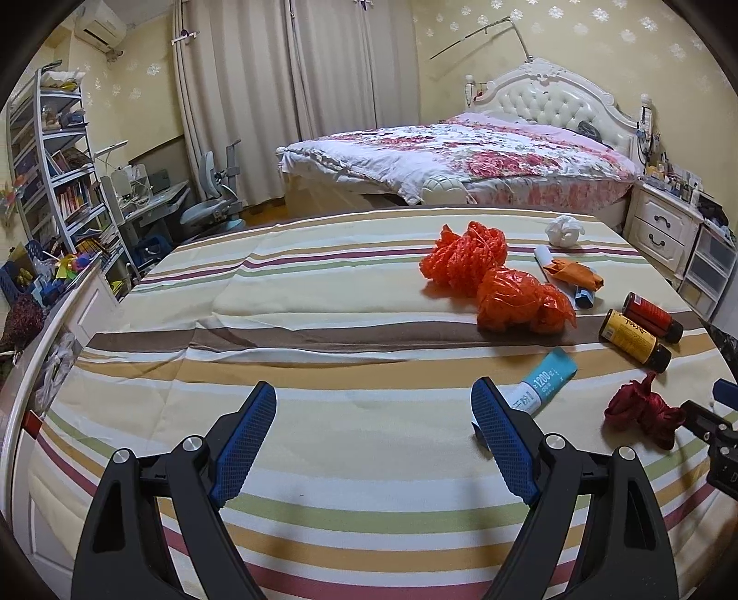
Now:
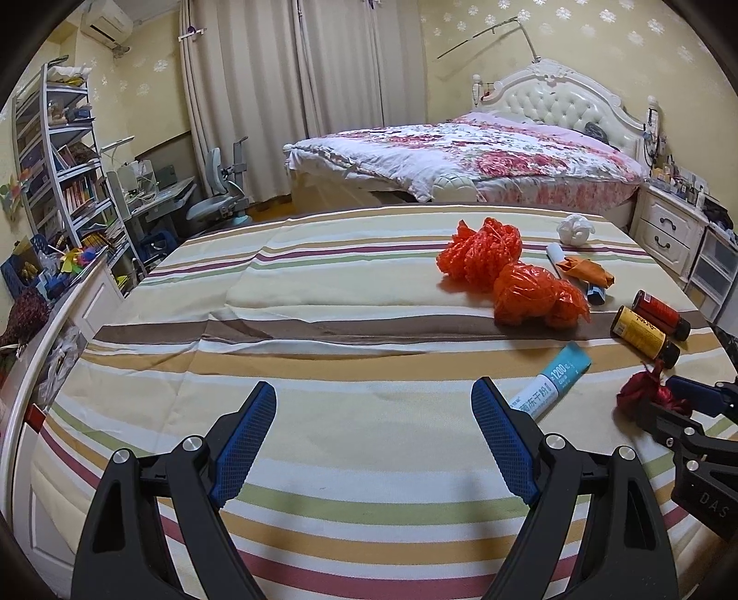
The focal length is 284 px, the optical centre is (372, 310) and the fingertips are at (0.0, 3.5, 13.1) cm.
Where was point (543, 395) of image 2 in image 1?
[525, 403]
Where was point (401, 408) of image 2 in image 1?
[379, 417]
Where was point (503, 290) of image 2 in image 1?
[485, 296]
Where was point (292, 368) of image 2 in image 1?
[273, 376]
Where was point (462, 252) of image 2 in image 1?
[445, 258]
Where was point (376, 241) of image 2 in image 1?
[361, 246]
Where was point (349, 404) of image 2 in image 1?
[328, 412]
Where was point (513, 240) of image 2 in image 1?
[497, 244]
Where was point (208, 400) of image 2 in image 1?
[194, 408]
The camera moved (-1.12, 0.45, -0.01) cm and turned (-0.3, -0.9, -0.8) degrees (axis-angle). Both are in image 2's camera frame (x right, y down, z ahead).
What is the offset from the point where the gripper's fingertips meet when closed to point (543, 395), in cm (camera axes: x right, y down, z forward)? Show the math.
In image 1: (525, 403)
Lens distortion: too large to triangulate
Depth: about 13.7 cm
Right of the camera: about 9.9 cm
Down from the camera: about 4.9 cm
Offset = (right, down, depth) - fingertips = (9.9, 4.9, 13.7) - (0.0, 3.5, 13.1) = (9.9, 1.4, 0.6) cm
Is that point where the fingertips would close? no
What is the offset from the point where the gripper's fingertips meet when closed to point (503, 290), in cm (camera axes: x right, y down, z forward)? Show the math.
In image 1: (485, 296)
Lens distortion: too large to triangulate
Depth: about 18.4 cm
Right of the camera: about 9.2 cm
Down from the camera: about -1.4 cm
Offset = (right, down, depth) - fingertips = (9.2, -1.4, 18.4) - (0.0, 3.5, 13.1) = (9.2, -4.9, 5.3) cm
Is that point where the fingertips would close? no
